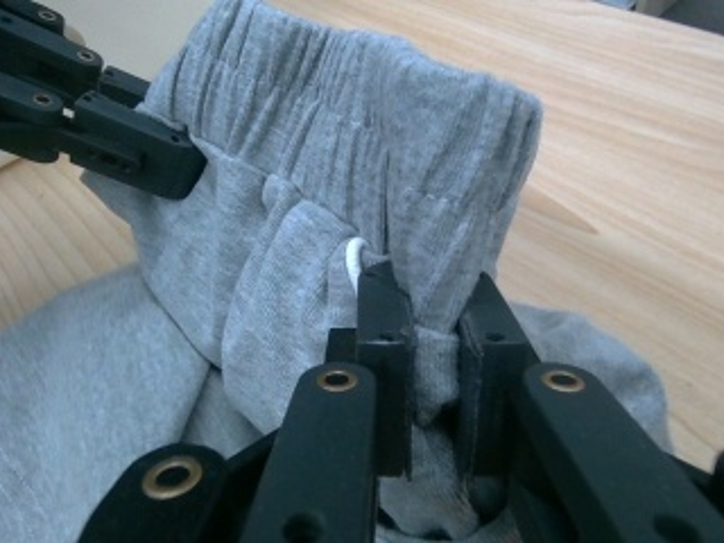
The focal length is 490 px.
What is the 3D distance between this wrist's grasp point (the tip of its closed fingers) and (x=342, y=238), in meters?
0.024

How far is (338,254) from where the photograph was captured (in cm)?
11.7

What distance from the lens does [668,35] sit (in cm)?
30.3

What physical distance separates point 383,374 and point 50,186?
0.295m

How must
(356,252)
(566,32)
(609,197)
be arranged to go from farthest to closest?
(566,32) > (609,197) > (356,252)

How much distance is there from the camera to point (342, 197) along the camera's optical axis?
0.120 m

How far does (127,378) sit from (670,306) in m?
0.216

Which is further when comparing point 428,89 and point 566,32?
point 566,32

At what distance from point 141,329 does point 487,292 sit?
0.518 ft

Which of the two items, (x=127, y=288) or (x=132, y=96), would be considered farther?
(x=127, y=288)

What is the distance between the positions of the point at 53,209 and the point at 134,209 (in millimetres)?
136

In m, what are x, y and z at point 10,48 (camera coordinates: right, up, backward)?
(-0.114, 0.072, -0.161)

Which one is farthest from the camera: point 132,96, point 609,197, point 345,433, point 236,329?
point 609,197

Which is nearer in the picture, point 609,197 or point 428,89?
point 428,89

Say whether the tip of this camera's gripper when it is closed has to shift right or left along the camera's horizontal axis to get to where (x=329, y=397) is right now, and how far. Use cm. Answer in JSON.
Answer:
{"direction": "left", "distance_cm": 1.7}

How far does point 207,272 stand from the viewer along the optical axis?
0.541 feet

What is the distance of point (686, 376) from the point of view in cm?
17.5

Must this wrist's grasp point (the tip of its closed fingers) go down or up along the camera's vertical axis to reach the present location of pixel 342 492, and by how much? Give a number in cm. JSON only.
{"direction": "down", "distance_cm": 1.7}

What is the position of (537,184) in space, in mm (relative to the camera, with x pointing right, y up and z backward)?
(88, 43, -242)

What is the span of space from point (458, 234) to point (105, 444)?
0.521ft

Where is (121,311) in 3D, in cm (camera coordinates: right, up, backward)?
(-10.2, -1.7, -21.1)

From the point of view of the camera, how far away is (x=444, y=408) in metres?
0.088

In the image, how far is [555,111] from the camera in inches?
10.73

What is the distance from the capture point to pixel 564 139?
258mm

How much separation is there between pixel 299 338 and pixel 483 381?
5.1 cm

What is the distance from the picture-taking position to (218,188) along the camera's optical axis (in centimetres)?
15.3

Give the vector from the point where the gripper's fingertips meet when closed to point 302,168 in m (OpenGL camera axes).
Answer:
(-0.028, 0.034, -0.022)
